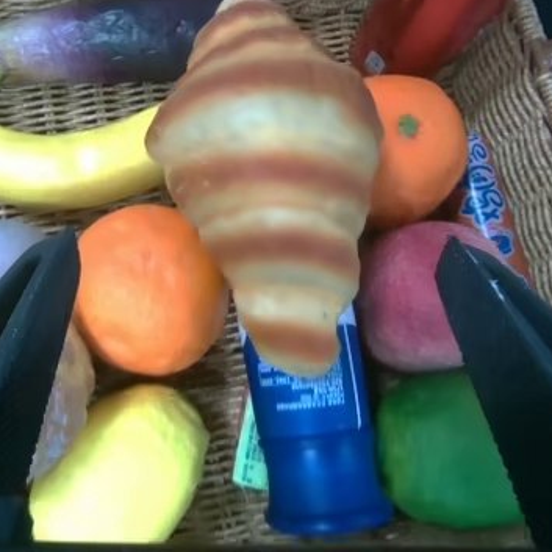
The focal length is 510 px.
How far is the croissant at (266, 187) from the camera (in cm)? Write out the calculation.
Actual span ~ 7.3 cm
Opposite edges: (195, 227), (379, 126)
Apparent span = sqrt((379 - 195)**2 + (227 - 126)**2) = 210 px
Distance from the camera = focal length * actual span / apparent span = 510 * 7.3 / 210 = 17.7 cm
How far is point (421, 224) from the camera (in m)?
0.228
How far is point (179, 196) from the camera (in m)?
0.183
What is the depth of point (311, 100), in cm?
16.3
